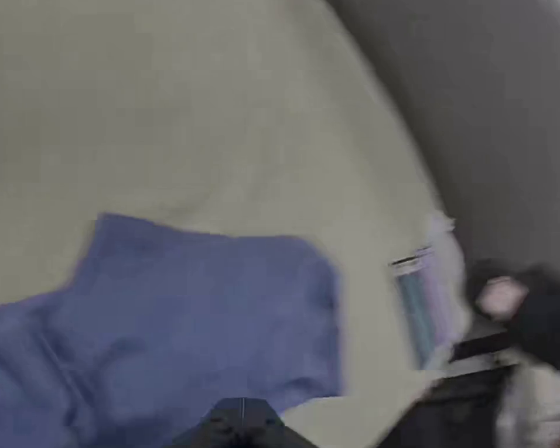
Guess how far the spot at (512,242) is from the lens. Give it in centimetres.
59 centimetres.
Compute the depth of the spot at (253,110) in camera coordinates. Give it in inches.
16 inches.
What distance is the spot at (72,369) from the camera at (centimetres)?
16 centimetres.
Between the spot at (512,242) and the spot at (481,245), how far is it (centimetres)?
7 centimetres.
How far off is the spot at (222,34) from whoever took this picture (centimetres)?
43 centimetres.
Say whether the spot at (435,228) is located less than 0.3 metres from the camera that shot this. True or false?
False.
